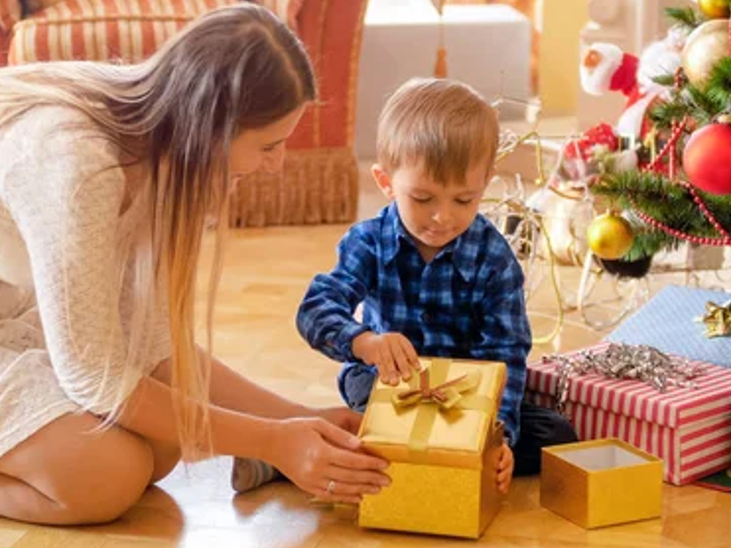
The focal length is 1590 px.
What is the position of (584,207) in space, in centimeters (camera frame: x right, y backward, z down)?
(44, -320, -13)

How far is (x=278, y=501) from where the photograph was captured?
2077mm

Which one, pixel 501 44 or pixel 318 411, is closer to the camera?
pixel 318 411

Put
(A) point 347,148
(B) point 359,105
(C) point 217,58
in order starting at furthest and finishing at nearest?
(B) point 359,105 > (A) point 347,148 > (C) point 217,58

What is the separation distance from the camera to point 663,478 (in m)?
2.15

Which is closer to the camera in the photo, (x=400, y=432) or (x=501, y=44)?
(x=400, y=432)

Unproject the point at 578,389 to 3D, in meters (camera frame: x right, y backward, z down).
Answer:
(0.30, -2.24, 0.16)

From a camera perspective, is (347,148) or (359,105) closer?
(347,148)

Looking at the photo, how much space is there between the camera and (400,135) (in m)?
2.08

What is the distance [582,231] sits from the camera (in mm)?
3233

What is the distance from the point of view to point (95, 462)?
1906mm

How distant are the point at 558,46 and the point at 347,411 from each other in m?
2.93

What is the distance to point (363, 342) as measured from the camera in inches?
80.6

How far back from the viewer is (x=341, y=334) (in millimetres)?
2082

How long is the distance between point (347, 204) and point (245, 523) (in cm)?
179

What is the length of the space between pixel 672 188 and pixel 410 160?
19.5 inches

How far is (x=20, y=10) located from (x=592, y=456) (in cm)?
193

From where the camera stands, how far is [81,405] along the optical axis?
1890mm

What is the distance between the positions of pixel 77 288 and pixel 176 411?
194 millimetres

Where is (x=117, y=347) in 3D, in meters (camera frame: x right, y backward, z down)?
(-0.29, -1.85, 0.09)

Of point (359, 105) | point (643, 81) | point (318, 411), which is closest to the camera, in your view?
point (318, 411)

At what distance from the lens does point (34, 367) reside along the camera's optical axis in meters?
1.96

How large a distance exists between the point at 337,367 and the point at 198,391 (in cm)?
78
